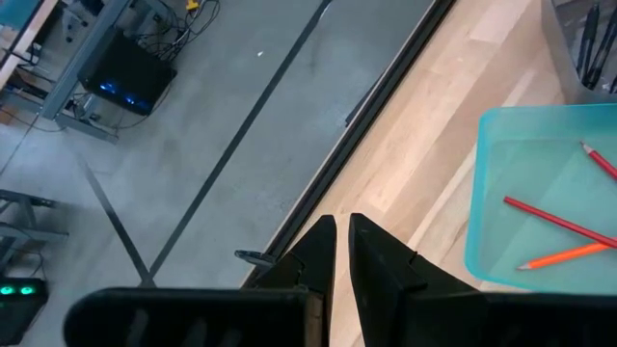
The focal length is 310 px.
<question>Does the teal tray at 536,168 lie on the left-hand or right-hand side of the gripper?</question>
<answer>Right</answer>
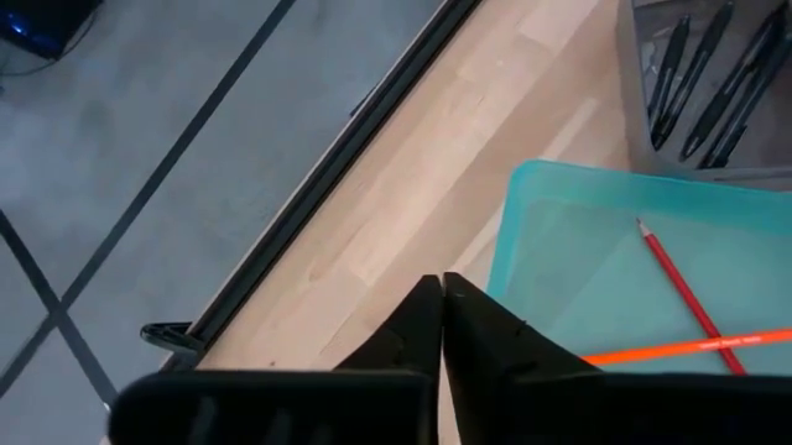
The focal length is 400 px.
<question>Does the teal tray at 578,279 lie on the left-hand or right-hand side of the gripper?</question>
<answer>Right</answer>
